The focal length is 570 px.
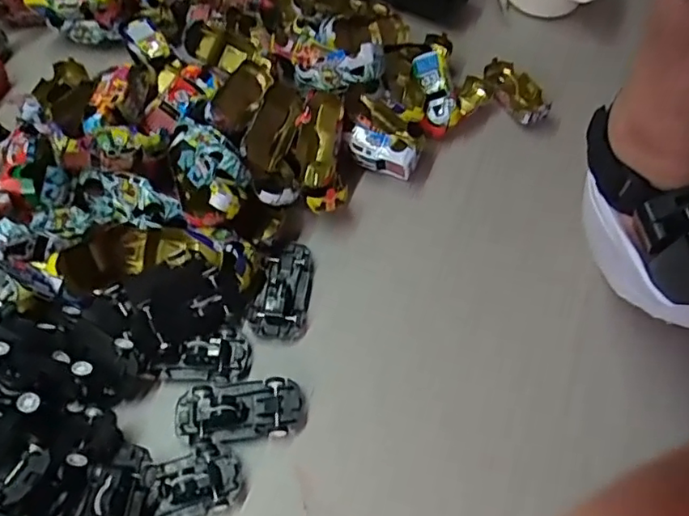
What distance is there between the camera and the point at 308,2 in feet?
1.549

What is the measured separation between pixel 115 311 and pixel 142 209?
0.071 metres

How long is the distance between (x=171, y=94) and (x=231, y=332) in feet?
0.517

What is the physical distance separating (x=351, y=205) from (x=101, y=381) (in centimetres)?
18.4

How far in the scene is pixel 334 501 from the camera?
0.291 metres

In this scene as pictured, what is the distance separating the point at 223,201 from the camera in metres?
0.335

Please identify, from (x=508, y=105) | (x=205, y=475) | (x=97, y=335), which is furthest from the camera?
(x=508, y=105)

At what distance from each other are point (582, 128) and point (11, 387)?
0.361 m

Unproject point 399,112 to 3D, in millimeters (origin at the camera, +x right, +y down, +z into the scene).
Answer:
(38, -99, 392)

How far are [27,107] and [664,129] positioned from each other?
335mm

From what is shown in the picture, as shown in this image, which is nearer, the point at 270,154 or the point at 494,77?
the point at 270,154

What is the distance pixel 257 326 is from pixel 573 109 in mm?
255

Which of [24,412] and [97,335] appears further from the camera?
[97,335]

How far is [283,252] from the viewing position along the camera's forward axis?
356mm

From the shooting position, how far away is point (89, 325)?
0.314m

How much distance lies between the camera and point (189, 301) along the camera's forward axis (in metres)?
0.319

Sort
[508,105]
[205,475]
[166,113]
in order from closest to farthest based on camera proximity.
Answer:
[205,475] < [166,113] < [508,105]

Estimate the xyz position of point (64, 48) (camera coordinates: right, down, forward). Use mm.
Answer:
(-218, -163, 459)

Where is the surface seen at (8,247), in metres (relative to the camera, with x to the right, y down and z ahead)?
(-0.172, -0.006, 0.304)

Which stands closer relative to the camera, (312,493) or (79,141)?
(312,493)

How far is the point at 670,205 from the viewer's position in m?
0.211

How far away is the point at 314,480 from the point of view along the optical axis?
0.293m

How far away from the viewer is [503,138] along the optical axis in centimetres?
42.1
